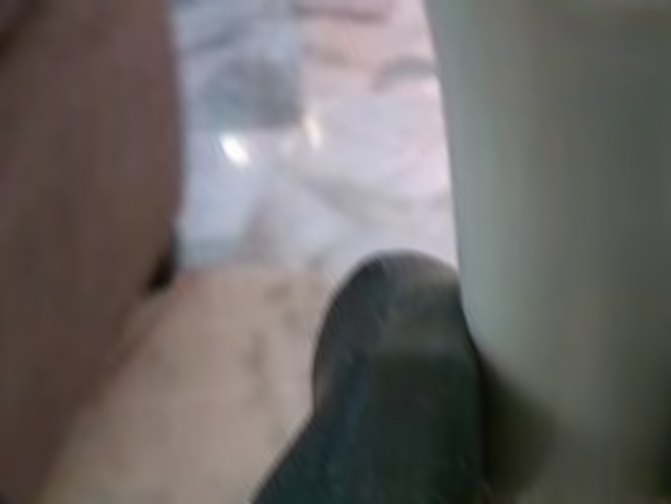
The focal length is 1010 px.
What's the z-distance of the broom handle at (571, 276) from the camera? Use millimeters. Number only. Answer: 71
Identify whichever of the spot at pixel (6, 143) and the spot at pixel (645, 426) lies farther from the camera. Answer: spot at pixel (6, 143)
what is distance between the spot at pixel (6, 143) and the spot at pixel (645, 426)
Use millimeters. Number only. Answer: 877
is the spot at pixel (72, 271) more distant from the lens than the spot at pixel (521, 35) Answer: Yes.
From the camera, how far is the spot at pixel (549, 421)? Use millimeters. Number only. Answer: 78
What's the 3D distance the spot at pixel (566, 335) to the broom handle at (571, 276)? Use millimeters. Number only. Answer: 6
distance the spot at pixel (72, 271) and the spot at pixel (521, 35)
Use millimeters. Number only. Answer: 959
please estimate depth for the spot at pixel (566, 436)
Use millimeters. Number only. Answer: 79
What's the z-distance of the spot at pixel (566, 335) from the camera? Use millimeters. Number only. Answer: 74
